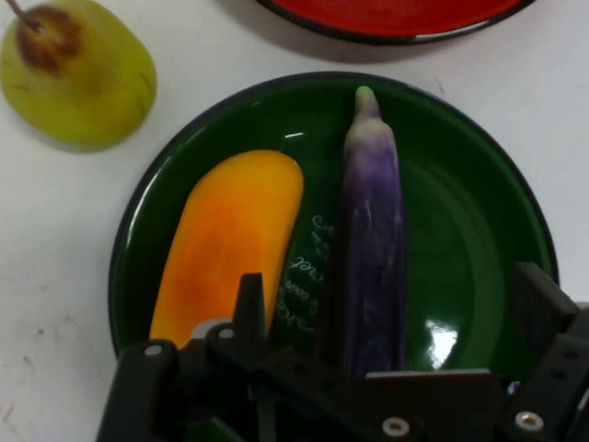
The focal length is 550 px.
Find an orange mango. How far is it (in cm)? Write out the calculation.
Pixel: (240, 212)
Edge pixels: (174, 236), (283, 263)
Size in the image = sqrt((283 - 174)^2 + (263 - 236)^2) = 112 px
True size: about 5.3 cm
Depth = focal length * true size / size in the image = 550 * 5.3 / 112 = 26.0 cm
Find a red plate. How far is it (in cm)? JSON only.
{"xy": [375, 22], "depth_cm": 31.6}
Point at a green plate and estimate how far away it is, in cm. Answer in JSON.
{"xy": [475, 220], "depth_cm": 29.9}
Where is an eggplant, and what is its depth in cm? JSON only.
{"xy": [361, 315], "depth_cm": 26.1}
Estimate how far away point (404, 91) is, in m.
0.283
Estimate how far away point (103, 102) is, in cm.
27.1
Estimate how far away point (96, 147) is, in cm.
32.0
